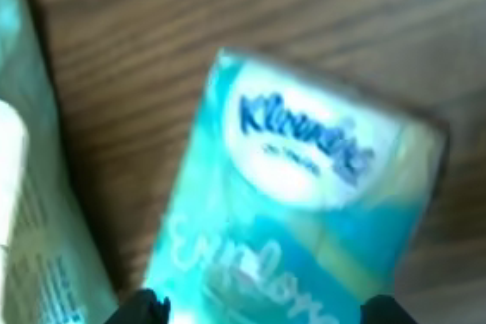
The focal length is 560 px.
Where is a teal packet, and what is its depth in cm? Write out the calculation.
Pixel: (309, 168)
Edges: (169, 204), (385, 290)
Size in pixels = √((385 - 169)² + (290 - 204)²) = 232 px
Physical size ≈ 5.1 cm
Distance = focal length · physical size / size in pixels = 560 · 5.1 / 232 = 12.3 cm
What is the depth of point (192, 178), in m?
0.12
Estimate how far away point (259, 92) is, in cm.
11.8
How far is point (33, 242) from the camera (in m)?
0.14
